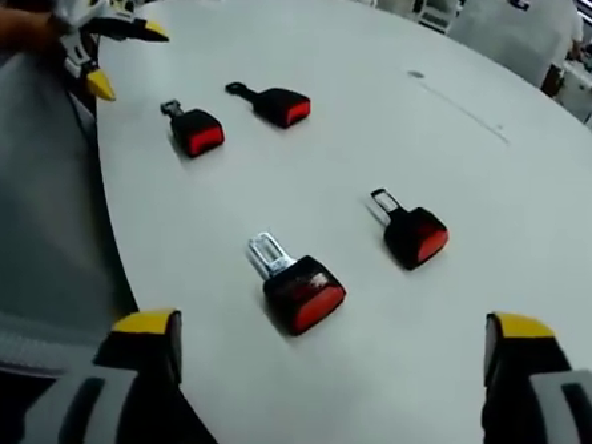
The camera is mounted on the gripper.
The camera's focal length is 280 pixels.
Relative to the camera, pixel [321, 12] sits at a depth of 32.4 inches.
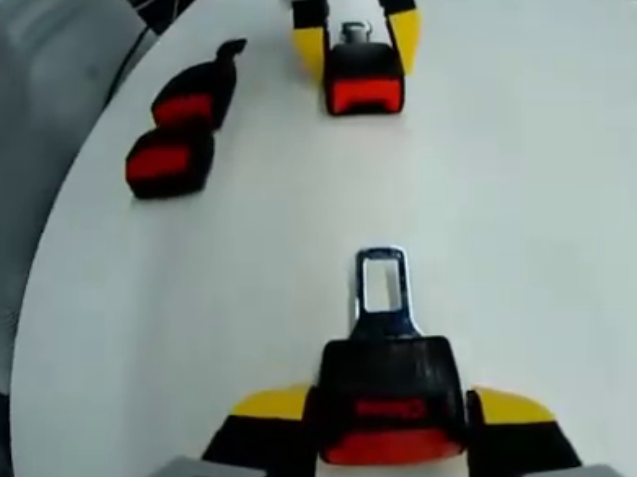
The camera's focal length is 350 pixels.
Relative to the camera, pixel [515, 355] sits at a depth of 4.9 inches.
